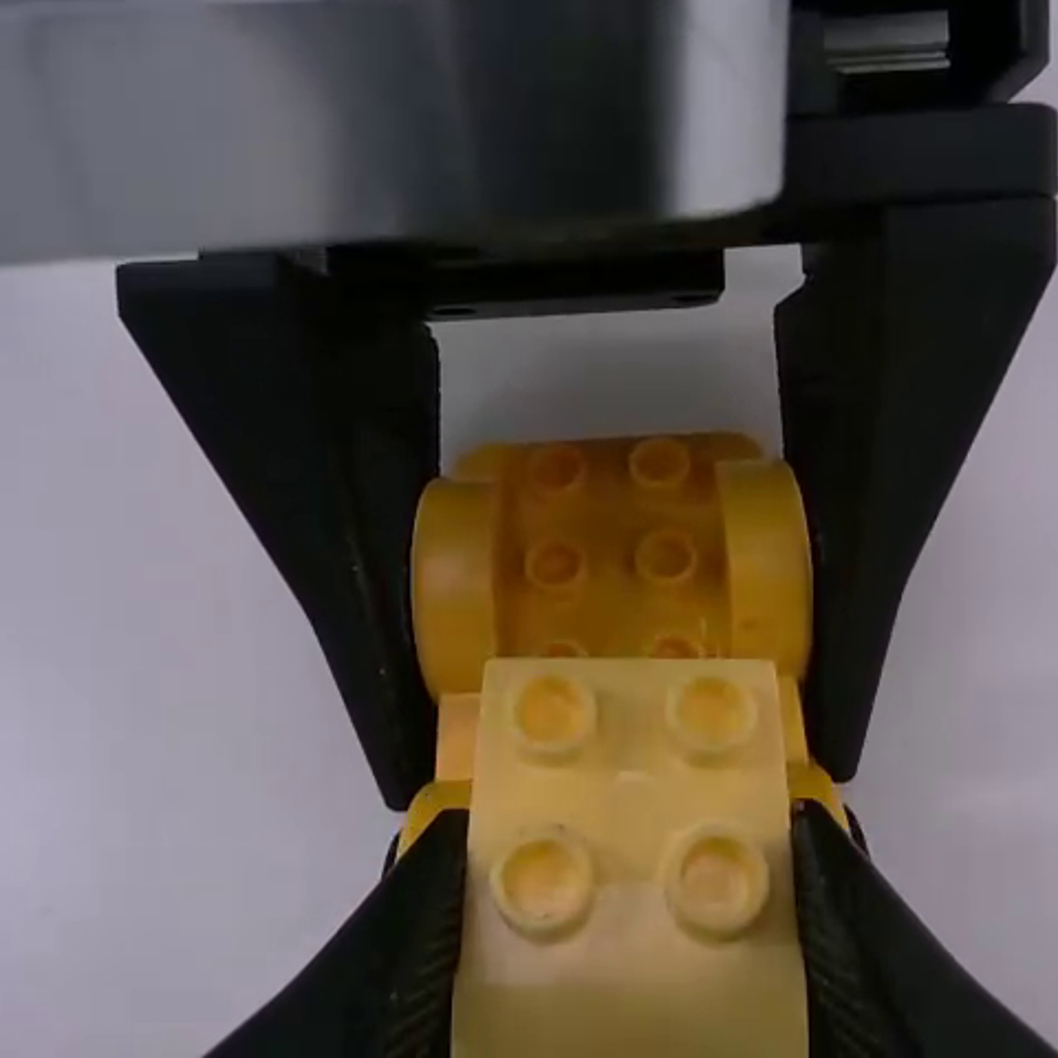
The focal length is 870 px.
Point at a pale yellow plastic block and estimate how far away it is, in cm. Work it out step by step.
Location: (631, 902)
Opposite edges: (470, 858), (790, 858)
Size in pixels = 790 − 470 = 320 px
Actual size ≈ 3.2 cm
Depth = focal length × actual size ÷ size in pixels = 870 × 3.2 ÷ 320 = 8.7 cm
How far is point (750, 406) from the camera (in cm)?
17.0
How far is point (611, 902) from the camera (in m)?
0.083
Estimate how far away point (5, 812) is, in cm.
13.8
